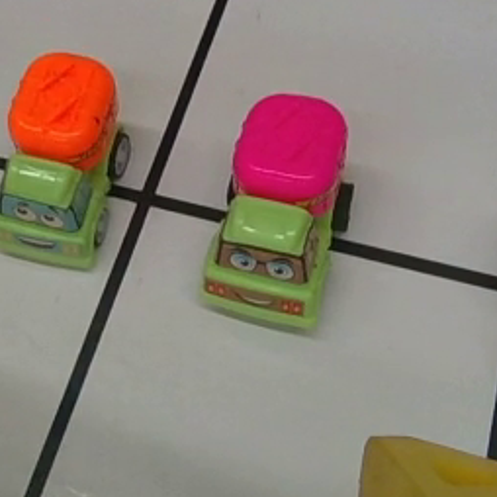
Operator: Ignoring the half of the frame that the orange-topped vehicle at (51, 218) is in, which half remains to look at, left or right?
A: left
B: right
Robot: B
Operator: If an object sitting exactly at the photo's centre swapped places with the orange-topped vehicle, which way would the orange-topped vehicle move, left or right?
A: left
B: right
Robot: B
